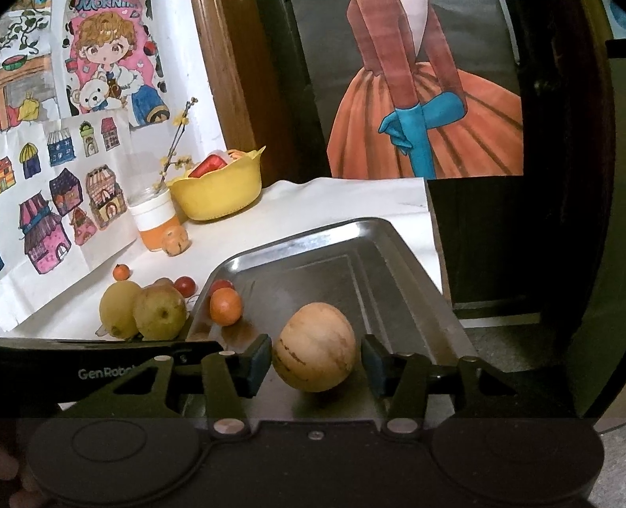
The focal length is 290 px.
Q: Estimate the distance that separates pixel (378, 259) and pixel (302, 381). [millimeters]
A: Approx. 169 millimeters
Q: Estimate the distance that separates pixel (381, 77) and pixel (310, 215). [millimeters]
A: Approx. 508 millimeters
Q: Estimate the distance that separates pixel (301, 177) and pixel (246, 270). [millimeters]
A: Approx. 607 millimeters
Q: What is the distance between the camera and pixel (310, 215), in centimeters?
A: Approx. 44.9 centimeters
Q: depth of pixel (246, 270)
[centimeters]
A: Approx. 32.5 centimeters
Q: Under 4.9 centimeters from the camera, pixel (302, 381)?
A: No
